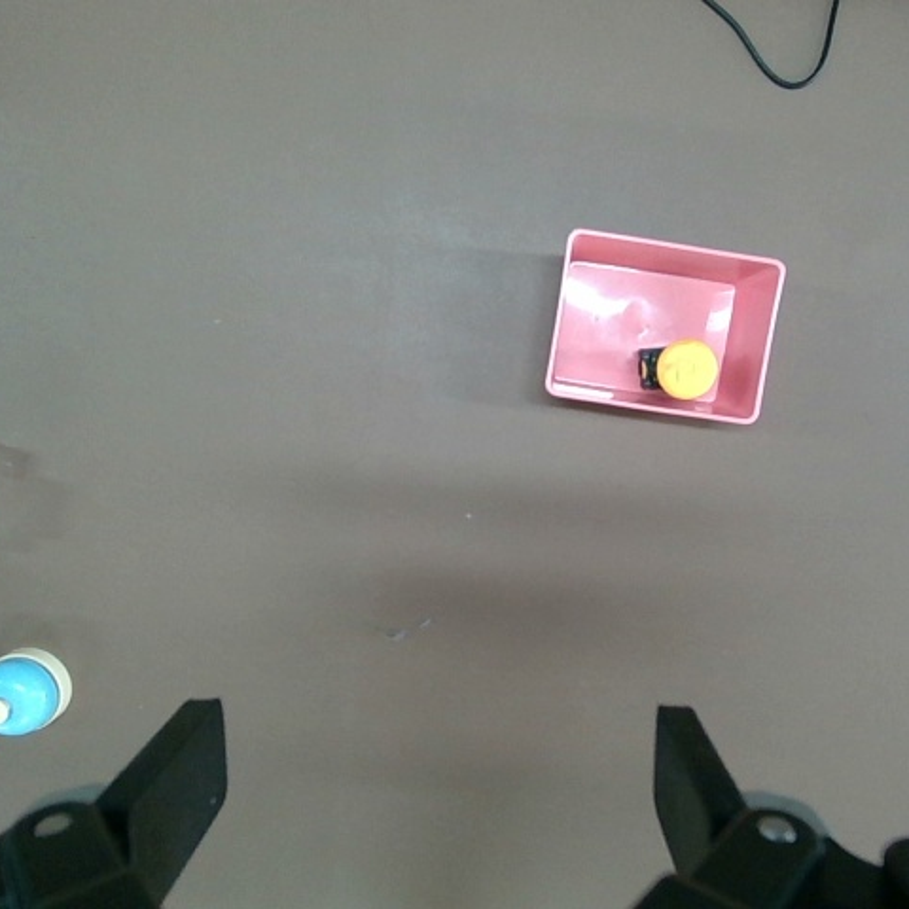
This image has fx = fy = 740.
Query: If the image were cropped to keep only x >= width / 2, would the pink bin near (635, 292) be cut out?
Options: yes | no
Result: no
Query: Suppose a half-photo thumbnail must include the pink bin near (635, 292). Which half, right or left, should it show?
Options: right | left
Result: right
